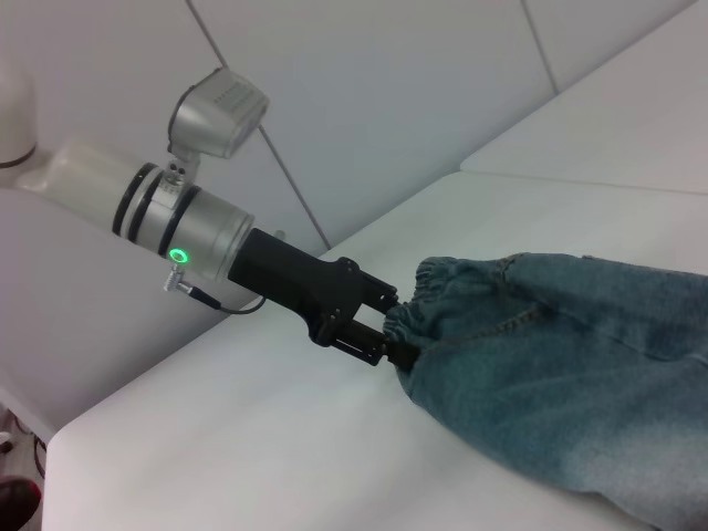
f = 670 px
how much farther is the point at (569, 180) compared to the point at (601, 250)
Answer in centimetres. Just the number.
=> 15.0
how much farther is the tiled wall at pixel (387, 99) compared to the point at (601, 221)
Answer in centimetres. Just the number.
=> 27.2
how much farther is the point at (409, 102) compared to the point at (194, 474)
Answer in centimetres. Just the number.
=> 31.4
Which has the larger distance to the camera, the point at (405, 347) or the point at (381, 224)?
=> point at (381, 224)
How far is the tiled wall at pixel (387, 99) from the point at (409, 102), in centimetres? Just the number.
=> 3.1
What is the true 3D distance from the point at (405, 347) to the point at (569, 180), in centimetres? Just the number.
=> 30.7
